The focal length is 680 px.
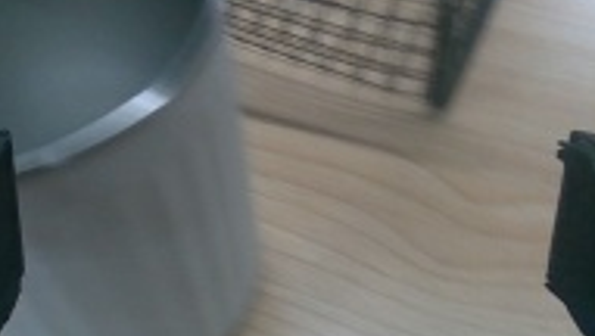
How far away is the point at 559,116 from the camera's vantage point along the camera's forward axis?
0.789 feet

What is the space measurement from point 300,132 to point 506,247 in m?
0.078

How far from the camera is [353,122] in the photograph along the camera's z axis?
0.245 m

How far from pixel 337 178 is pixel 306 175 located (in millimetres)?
11

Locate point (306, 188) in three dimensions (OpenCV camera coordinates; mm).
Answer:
(2, 6, 228)

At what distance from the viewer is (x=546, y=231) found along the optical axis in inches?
8.34

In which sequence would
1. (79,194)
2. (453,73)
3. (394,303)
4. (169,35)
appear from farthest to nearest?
1. (453,73)
2. (394,303)
3. (169,35)
4. (79,194)

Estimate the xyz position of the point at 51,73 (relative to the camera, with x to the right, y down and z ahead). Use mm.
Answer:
(-69, -26, 182)

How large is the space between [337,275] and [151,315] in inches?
2.74

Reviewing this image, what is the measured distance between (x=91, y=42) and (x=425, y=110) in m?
0.121

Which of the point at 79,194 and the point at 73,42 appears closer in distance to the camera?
the point at 79,194

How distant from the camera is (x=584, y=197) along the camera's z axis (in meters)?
0.087

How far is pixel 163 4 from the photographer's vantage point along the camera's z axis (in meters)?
0.167

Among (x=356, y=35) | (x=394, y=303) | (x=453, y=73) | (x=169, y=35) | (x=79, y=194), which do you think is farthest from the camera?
(x=356, y=35)

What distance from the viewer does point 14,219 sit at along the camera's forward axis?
0.083 m

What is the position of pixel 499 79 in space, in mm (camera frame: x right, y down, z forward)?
(73, -33, 254)

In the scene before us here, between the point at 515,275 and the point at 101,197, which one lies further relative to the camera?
the point at 515,275

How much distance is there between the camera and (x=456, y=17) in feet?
0.716

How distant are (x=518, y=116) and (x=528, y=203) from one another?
0.122 ft

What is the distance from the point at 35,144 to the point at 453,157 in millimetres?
134

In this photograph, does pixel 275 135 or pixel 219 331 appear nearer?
pixel 219 331

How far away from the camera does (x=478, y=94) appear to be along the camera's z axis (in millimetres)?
249

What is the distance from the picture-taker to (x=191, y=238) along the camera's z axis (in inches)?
5.73
